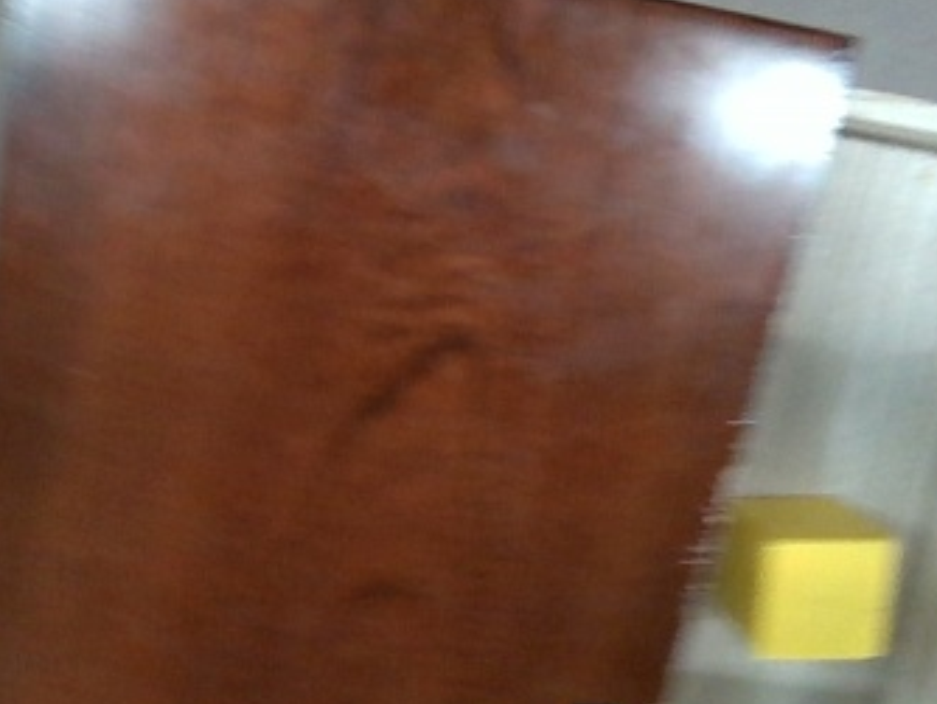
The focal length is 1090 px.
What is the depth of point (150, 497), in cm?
36.9
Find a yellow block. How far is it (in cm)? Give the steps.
Location: (806, 579)
Edges: (807, 497), (807, 657)
Size in the image = 657 - 497 = 160 px
Real size ~ 6.5 cm
Distance = focal length * real size / size in the image = 1090 * 6.5 / 160 = 44.3 cm
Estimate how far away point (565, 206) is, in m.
0.34
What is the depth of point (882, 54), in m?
0.53
